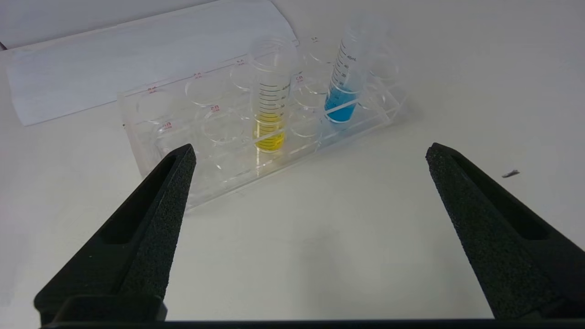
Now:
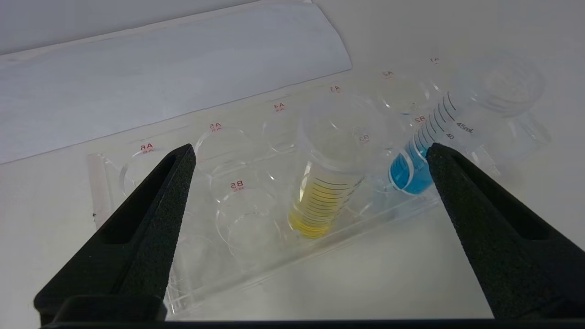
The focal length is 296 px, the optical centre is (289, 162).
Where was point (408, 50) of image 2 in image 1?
[343, 31]
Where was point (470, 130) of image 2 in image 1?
[356, 60]
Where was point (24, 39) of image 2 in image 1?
[37, 33]
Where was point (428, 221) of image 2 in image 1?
[358, 147]
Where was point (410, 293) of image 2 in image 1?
[345, 193]
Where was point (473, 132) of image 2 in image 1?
[358, 61]
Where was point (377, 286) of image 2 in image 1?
[322, 191]
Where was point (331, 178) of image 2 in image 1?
[268, 83]
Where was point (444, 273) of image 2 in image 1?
[369, 180]
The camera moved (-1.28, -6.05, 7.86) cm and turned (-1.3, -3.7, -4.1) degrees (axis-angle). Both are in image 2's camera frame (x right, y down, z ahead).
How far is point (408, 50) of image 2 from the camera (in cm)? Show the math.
In image 1: (343, 31)
Lens distortion: small
Corrected for the turn = (343, 31) rotated by (1.3, 3.7, 4.1) degrees = (373, 26)
Disparity in x = 373 − 408 = -35 px
Pixels from centre = 373 − 289 = 84 px
Depth = (focal length × move right − pixels from centre × move ahead) ÷ disparity = (296 × (-1.28) − 84 × 7.86) ÷ (-35) = (-378.88 − 660.24) ÷ (-35) = -1039.12 ÷ (-35) = 29.7 cm
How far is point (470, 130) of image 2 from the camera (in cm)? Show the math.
In image 1: (356, 60)
Lens distortion: small
Corrected for the turn = (356, 60) rotated by (1.3, 3.7, 4.1) degrees = (385, 56)
Disparity in x = 385 − 470 = -85 px
Pixels from centre = 385 − 289 = 96 px
Depth = (focal length × move right − pixels from centre × move ahead) ÷ disparity = (296 × (-1.28) − 96 × 7.86) ÷ (-85) = (-378.88 − 754.56) ÷ (-85) = -1133.44 ÷ (-85) = 13.3 cm
